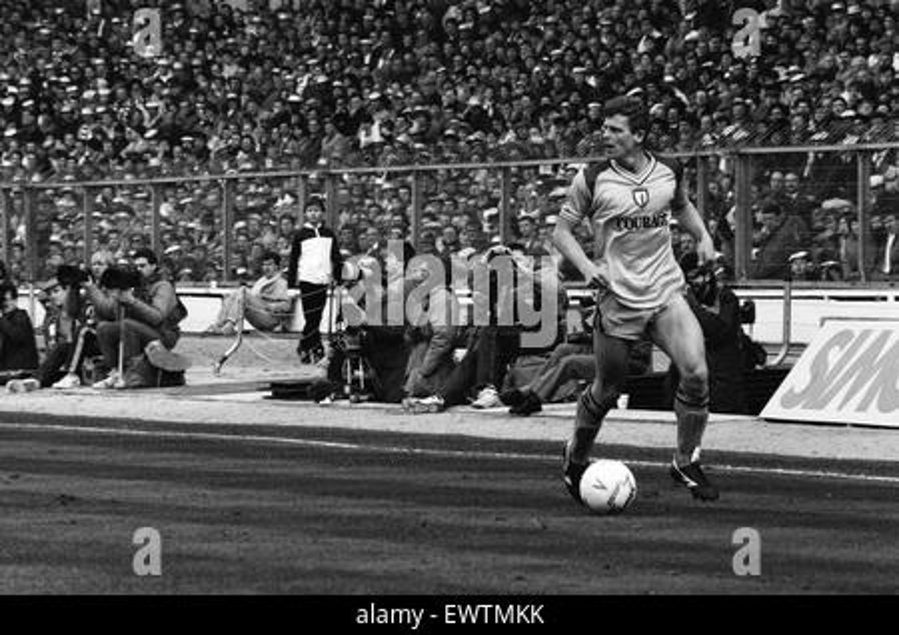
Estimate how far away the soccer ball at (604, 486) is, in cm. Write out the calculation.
Endpoints: (579, 486), (637, 487)
Actual size ≈ 30.9 cm
Apparent size = √((637 - 579)² + (487 - 486)²) = 58 px
Focal length ≈ 2300 px
Distance = focal length · actual size / apparent size = 2300 · 30.9 / 58 = 1225.3 cm
